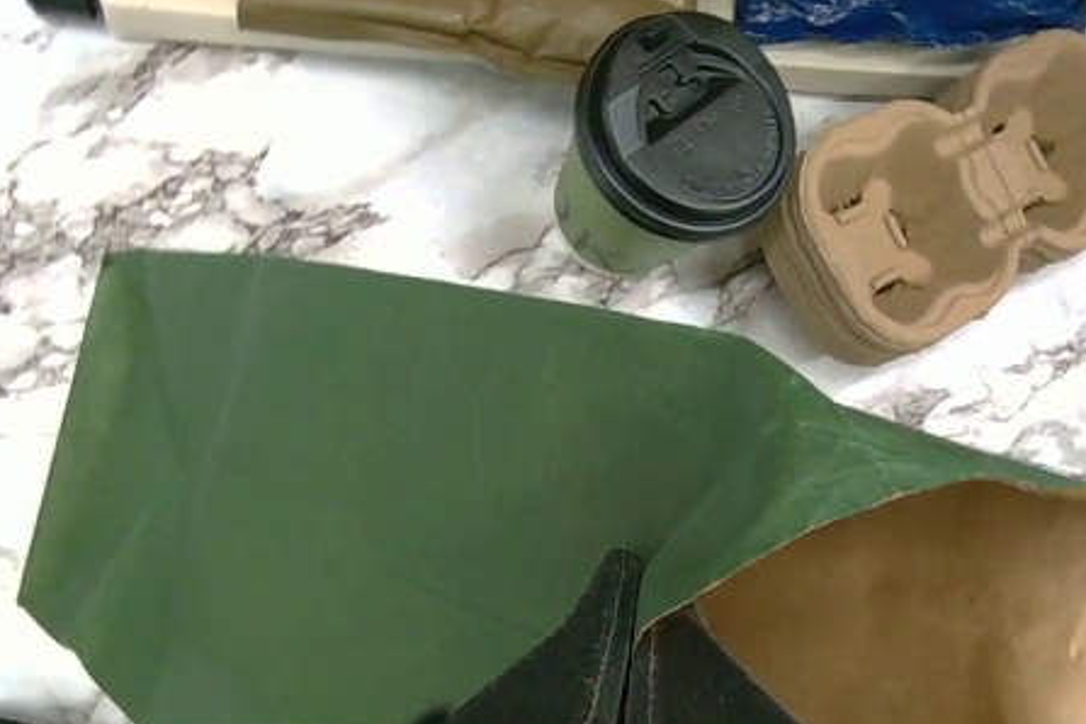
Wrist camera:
- the black lid, width
Reply in plain English.
- It measures about 3.4 inches.
- What's the depth of the black lid in this frame? Reply in plain English.
- 14.1 inches, roughly.
